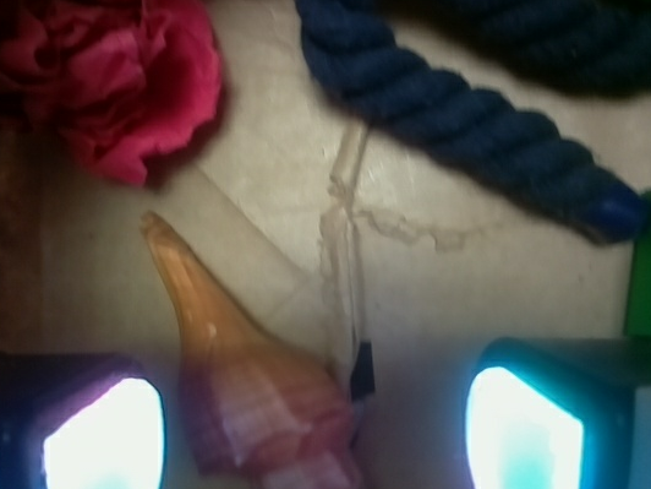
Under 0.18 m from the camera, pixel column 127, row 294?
yes
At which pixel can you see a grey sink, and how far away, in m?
I can't find the grey sink in this picture.
